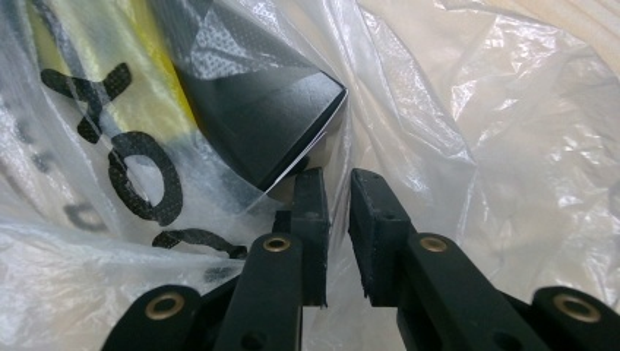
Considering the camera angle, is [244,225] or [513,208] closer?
[244,225]

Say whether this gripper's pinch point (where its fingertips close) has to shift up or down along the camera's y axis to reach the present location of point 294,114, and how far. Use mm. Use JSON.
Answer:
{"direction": "up", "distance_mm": 26}

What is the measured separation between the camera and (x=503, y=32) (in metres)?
0.164

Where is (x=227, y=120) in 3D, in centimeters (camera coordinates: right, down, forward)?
(-2.7, -1.8, 10.5)

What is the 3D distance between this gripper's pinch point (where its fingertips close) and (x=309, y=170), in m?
0.015

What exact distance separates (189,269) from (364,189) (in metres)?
0.065

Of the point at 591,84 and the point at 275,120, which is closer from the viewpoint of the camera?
the point at 275,120

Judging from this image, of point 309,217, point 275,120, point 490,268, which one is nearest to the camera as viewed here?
point 309,217

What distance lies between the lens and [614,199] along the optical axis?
0.456ft

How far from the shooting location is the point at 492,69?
0.527 feet

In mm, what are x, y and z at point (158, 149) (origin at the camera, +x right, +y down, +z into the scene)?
(-54, -9, 113)

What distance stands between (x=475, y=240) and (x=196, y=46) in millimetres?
139

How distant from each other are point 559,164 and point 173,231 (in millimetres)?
173

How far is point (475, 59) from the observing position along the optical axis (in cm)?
16.1

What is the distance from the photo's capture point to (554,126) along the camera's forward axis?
0.155 metres

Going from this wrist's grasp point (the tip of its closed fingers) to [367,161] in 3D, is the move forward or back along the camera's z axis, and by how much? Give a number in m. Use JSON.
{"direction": "forward", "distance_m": 0.029}

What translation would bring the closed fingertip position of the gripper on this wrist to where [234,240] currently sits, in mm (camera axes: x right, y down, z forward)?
(-36, 18, 5)

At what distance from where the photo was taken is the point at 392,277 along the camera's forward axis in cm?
7.9

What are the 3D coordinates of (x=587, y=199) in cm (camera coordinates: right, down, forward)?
(12.4, 1.1, 14.1)

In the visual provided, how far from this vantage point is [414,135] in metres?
0.143

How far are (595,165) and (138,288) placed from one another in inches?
7.83

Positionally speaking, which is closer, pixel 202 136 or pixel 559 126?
pixel 202 136

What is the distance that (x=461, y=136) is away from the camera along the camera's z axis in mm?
147

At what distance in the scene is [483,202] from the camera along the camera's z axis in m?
0.142

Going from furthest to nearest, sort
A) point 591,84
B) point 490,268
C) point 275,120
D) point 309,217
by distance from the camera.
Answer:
point 591,84 > point 490,268 > point 275,120 > point 309,217

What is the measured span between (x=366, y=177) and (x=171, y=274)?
0.073 m

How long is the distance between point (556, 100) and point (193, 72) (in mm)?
171
